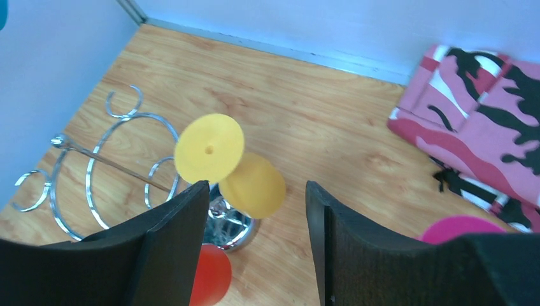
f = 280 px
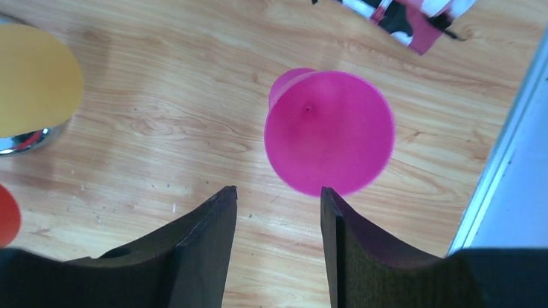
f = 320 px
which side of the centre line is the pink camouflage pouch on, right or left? Right.
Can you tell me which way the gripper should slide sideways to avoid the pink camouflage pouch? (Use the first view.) Left.
